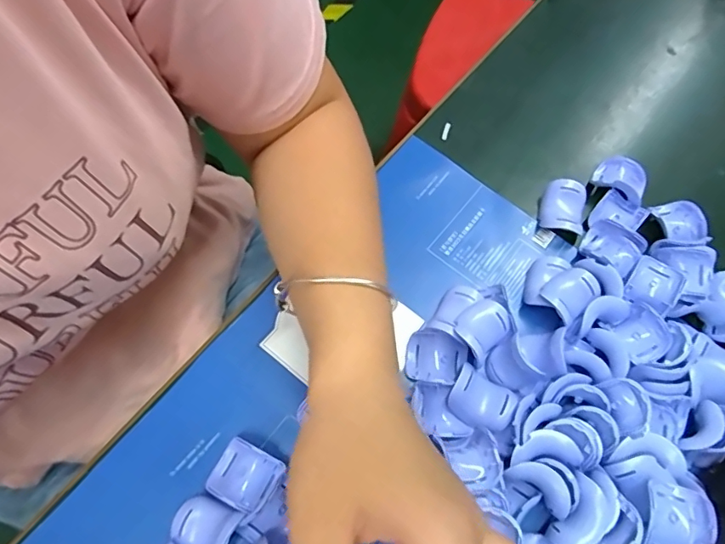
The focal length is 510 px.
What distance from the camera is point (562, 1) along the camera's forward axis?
427 millimetres

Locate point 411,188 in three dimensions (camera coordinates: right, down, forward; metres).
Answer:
(0.039, -0.065, 0.394)

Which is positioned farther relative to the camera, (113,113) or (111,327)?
(111,327)

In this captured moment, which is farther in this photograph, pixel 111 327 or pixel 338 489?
pixel 111 327

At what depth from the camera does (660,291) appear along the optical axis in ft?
1.05

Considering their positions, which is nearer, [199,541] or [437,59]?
[199,541]

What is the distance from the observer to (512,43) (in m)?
0.41

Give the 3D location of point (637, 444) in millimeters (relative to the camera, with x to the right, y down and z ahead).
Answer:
(149, 93, 267)

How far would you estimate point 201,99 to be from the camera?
0.27 metres

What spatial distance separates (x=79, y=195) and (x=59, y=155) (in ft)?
0.06

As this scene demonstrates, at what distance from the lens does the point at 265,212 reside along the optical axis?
315 millimetres

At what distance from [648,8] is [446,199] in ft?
0.90

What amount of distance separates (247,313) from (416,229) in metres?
0.14

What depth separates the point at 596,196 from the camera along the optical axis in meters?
0.36

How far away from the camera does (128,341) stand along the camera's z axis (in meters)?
0.37

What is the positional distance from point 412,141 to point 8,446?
1.177ft

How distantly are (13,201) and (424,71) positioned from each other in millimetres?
660

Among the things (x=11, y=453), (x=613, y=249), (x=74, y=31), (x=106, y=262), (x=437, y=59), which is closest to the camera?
(x=74, y=31)

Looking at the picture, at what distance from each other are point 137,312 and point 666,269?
0.36m

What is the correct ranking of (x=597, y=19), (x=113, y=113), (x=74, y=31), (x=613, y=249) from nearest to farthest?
(x=74, y=31) < (x=113, y=113) < (x=613, y=249) < (x=597, y=19)

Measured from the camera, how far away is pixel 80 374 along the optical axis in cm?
36.8

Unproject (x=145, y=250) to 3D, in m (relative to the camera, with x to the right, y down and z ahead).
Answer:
(-0.102, -0.010, 0.249)

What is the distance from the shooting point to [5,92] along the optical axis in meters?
0.18
